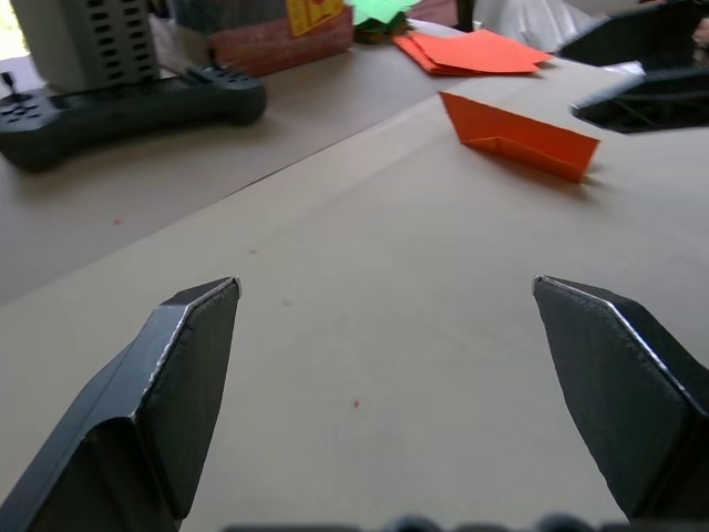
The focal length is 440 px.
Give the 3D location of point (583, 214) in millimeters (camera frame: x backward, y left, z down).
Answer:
(-307, -162, -35)

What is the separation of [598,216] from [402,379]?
201mm

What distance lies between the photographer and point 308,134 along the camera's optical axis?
0.386m

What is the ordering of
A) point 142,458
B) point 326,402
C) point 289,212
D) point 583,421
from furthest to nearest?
point 289,212 > point 326,402 > point 583,421 > point 142,458

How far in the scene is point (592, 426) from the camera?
80 mm

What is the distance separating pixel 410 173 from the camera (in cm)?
34.3

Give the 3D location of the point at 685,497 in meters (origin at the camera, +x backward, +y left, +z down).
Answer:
(-0.062, -0.047, 0.033)

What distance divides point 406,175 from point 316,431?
0.715 feet

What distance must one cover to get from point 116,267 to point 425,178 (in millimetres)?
222

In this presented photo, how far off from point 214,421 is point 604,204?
1.065 ft

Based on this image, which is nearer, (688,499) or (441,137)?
(688,499)

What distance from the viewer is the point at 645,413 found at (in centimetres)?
6.6

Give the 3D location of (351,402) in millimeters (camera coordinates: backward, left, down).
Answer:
(-193, 2, 61)

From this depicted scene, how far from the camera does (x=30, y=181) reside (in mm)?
314

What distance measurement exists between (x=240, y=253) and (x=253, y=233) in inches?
0.81

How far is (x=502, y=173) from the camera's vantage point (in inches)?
13.73

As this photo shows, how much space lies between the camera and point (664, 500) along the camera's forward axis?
0.064 meters

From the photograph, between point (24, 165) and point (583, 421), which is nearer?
point (583, 421)

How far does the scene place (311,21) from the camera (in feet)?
1.581

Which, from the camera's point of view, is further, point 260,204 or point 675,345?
point 260,204

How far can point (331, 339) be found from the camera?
0.219 m

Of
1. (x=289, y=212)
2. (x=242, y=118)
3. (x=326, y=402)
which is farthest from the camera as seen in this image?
(x=242, y=118)

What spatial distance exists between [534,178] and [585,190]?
0.038m
